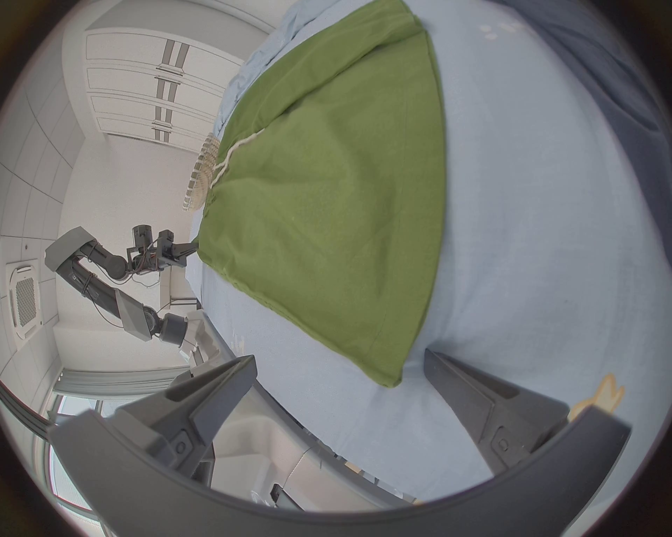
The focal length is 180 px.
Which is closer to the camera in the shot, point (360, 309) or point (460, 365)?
point (460, 365)

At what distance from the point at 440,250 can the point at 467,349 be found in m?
0.046

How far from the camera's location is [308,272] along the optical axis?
0.137m

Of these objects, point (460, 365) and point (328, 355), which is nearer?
point (460, 365)

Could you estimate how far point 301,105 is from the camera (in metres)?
0.173

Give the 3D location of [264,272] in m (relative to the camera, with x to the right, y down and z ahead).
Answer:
(-0.073, 0.003, 0.183)

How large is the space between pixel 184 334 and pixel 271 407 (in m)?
0.376

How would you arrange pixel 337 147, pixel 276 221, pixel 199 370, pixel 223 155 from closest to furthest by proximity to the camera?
pixel 337 147
pixel 276 221
pixel 199 370
pixel 223 155

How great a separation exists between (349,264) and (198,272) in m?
0.641

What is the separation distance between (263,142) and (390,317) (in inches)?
9.66

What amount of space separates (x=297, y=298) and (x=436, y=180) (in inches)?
4.91

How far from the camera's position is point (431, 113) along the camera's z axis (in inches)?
3.01

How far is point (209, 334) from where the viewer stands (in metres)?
0.347

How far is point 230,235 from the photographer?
24.6cm

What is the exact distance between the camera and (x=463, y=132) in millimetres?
66

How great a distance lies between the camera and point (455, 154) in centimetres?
7.0

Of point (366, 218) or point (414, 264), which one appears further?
point (366, 218)

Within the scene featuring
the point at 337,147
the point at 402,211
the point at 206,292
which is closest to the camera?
the point at 402,211

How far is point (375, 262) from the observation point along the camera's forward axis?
99 millimetres

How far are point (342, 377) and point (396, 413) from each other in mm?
42

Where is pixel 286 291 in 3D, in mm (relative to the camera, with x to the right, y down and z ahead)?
(-42, 19, 154)

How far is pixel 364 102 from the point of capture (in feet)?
0.361

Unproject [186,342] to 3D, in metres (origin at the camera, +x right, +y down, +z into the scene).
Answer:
(-0.384, 0.188, 0.367)
